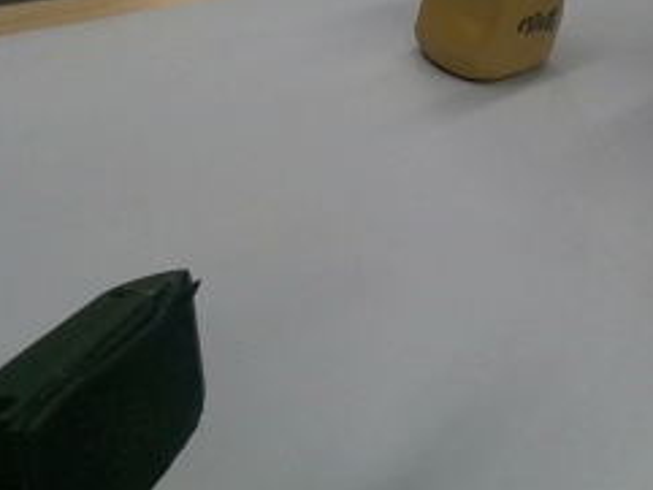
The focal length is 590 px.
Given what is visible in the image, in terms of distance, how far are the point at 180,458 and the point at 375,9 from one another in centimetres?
32.7

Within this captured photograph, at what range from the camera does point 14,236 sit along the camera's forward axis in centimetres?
23.1

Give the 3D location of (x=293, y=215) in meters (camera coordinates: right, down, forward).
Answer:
(-0.012, -0.012, 0.240)

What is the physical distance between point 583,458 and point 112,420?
136 mm

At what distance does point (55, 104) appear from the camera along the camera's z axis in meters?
0.300

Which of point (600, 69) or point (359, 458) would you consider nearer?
point (359, 458)

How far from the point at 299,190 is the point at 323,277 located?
5.2 cm

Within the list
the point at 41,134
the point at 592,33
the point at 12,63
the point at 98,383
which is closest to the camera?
the point at 98,383

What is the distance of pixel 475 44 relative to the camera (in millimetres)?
307

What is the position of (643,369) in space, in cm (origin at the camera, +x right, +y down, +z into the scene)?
(10.5, 4.1, 18.0)

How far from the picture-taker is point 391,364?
185 mm

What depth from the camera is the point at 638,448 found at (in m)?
0.159

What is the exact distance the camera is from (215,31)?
36.6 cm

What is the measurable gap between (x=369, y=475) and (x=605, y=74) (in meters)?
0.289

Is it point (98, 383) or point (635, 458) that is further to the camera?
point (635, 458)

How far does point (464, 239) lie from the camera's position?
22.8cm

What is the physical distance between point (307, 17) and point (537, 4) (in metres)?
0.151

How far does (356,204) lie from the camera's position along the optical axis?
0.802 ft

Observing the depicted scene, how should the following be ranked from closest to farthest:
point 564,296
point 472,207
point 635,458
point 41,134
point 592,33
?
point 635,458 → point 564,296 → point 472,207 → point 41,134 → point 592,33

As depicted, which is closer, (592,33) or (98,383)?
(98,383)

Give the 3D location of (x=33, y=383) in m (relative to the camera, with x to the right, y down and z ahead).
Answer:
(-0.030, 0.014, 0.066)

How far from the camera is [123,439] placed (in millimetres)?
74

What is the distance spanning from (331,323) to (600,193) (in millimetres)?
140
